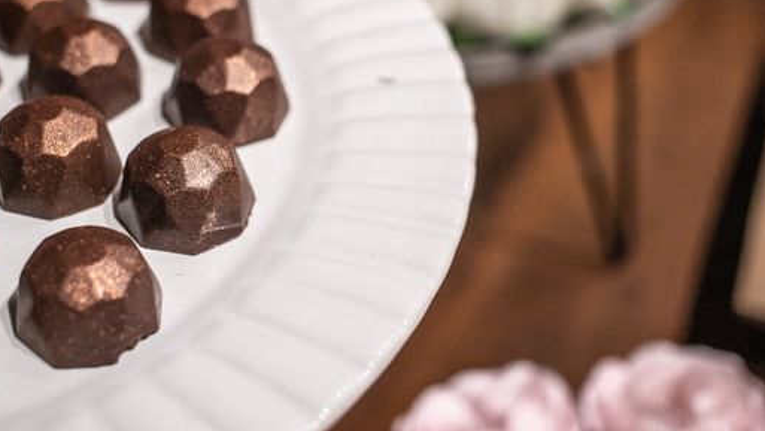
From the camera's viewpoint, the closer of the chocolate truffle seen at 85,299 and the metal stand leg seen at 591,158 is the chocolate truffle.
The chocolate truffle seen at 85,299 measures 3 cm across.
